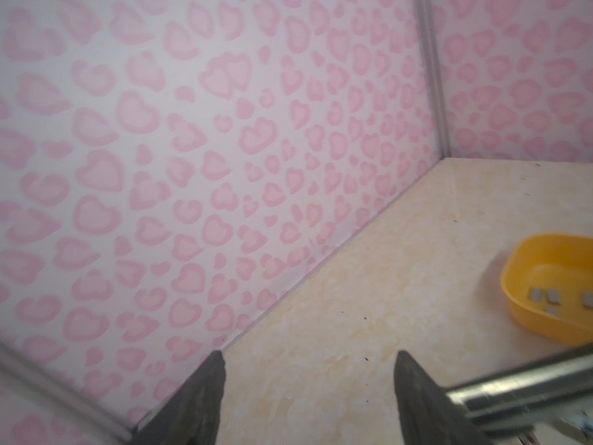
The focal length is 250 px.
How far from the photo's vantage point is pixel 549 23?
0.54 m

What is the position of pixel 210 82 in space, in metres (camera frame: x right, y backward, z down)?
(-0.180, -0.533, -0.276)

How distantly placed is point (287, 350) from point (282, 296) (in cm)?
17.8

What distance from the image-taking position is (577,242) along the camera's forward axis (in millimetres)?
376

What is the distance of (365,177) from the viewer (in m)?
0.77

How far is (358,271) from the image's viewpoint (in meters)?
0.63

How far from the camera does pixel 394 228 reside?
0.69m

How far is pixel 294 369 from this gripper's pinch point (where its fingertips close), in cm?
46.9

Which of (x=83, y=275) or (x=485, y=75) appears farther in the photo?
(x=485, y=75)

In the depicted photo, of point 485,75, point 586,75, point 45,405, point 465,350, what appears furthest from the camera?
point 485,75

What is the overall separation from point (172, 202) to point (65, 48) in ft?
0.93

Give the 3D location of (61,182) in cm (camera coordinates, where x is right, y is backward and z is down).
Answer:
(-41.6, -46.0, -6.6)

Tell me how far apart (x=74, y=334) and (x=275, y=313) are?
41.1cm

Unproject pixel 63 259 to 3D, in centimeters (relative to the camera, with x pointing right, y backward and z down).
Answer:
(-43.1, -48.1, 6.4)

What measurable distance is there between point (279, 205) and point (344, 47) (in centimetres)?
42.4

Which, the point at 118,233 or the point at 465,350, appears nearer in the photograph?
the point at 465,350

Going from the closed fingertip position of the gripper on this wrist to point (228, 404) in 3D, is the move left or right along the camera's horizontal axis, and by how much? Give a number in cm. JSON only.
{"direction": "left", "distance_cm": 14.1}

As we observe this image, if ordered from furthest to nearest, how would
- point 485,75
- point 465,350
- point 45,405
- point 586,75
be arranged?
point 485,75 > point 586,75 > point 45,405 > point 465,350

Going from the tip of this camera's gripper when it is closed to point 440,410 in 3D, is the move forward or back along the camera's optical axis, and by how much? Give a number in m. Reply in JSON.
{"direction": "back", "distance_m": 0.031}

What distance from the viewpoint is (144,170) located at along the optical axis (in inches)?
20.15

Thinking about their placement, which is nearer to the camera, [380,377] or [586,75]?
[380,377]

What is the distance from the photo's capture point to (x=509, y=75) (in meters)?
0.64

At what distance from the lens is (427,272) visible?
0.53 meters

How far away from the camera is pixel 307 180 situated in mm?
678

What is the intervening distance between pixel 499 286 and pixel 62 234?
805mm

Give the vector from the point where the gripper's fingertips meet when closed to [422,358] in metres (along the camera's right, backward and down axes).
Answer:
(0.209, -0.315, 0.162)

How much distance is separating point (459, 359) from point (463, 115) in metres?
0.73
